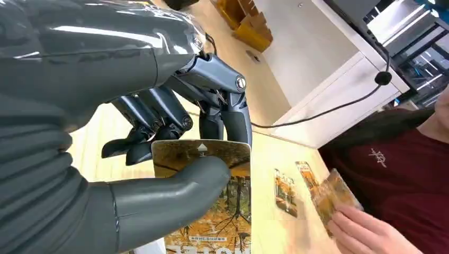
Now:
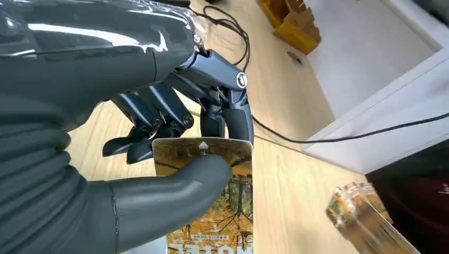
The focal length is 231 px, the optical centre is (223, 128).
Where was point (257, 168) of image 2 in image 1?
hidden
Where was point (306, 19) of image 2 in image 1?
[260, 22]
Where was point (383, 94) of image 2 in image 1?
[325, 85]
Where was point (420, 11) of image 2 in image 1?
[344, 23]
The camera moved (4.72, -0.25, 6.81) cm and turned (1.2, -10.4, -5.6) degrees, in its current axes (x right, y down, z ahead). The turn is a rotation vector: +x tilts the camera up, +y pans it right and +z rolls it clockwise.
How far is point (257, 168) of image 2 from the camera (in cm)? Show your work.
Same point in image 1: hidden, so can't triangulate
Estimated depth ≈ 31.9 cm
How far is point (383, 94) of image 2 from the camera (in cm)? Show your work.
Same point in image 1: (325, 85)
Lens distortion: small
Without the rotation = (325, 85) rotated by (-1.2, 10.4, 5.6) degrees = (384, 99)
Disparity in y = 99 − 94 = 5 px, too small to triangulate
Estimated depth ≈ 31.7 cm
